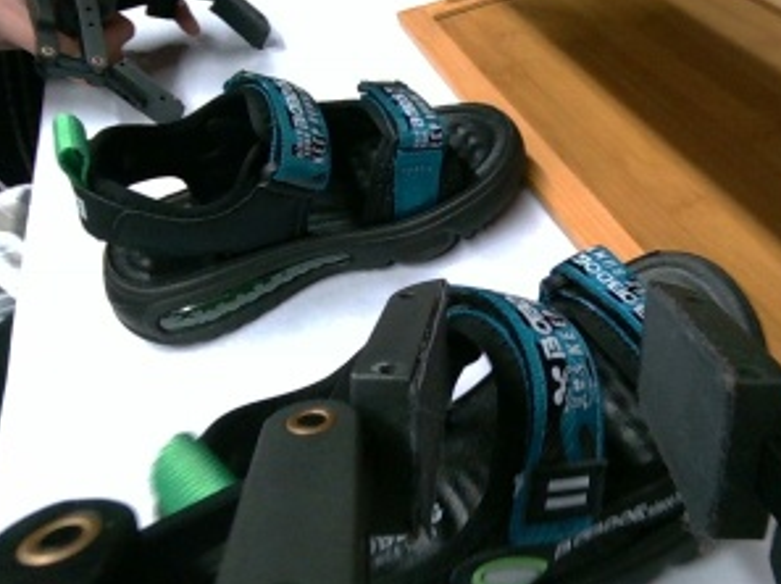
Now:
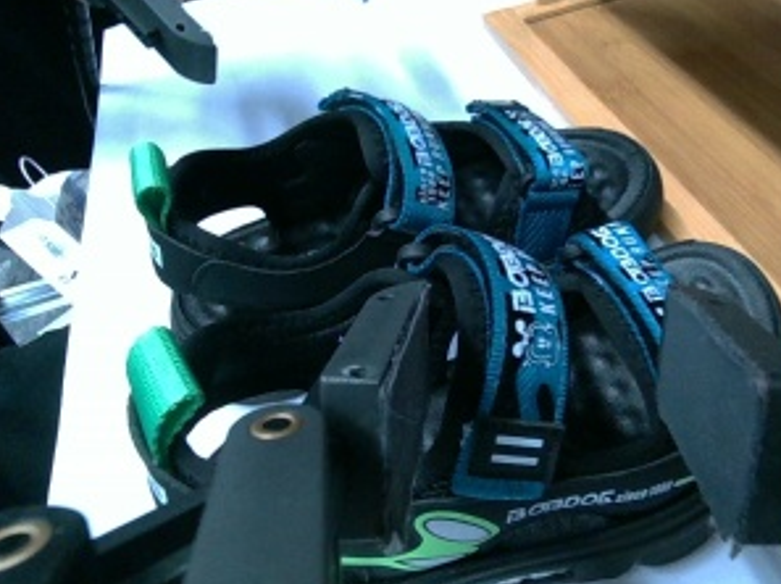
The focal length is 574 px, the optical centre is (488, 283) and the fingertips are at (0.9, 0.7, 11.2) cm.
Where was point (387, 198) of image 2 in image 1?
[272, 155]
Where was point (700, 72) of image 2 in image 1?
[581, 55]
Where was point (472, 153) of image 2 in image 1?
[366, 130]
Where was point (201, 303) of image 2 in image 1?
[126, 254]
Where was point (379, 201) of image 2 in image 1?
[265, 158]
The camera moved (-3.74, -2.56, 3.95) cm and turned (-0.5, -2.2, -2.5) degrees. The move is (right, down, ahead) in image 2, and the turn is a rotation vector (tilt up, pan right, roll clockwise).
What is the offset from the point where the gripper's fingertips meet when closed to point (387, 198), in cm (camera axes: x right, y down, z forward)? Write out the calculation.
In image 1: (272, 155)
Lens distortion: small
With the camera's turn undone = (272, 155) rotated by (0.5, 2.2, 2.5) degrees = (302, 143)
Shift in x = 302 − 387 = -85 px
Pixels from centre = 302 − 488 = -186 px
Depth = (focal length × move right − pixels from centre × move ahead) / shift = (574 × (-3.74) − (-186) × 3.95) / (-85) = (-2146.76 − (-734.7)) / (-85) = -1412.06 / (-85) = 16.6 cm
Right of the camera = (x − centre x) × depth / focal length = (387 − 488) × 16.6 / 574 = -2.9 cm
Down from the camera = (y − centre y) × depth / focal length = (198 − 283) × 16.6 / 574 = -2.5 cm
Offset = (right, down, depth) − fingertips = (-2.9, -2.5, 16.6) − (0.9, 0.7, 11.2) = (-3.8, -3.2, 5.4) cm
Between the fingers? no
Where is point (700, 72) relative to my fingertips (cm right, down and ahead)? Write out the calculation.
In image 1: (581, 55)
Lens distortion: small
With the camera's turn undone = (581, 55) rotated by (0.5, 2.2, 2.5) degrees = (614, 52)
Shift in x = 614 − 700 = -86 px
Pixels from centre = 614 − 488 = 126 px
Depth = (focal length × move right − pixels from centre × move ahead) / shift = (574 × (-3.74) − 126 × 3.95) / (-86) = (-2146.76 − 497.7) / (-86) = -2644.46 / (-86) = 30.7 cm
Right of the camera = (x − centre x) × depth / focal length = (700 − 488) × 30.7 / 574 = 11.3 cm
Down from the camera = (y − centre y) × depth / focal length = (72 − 283) × 30.7 / 574 = -11.3 cm
Offset = (right, down, depth) − fingertips = (11.3, -11.3, 30.7) − (0.9, 0.7, 11.2) = (10.4, -12.0, 19.5) cm
Between the fingers? no
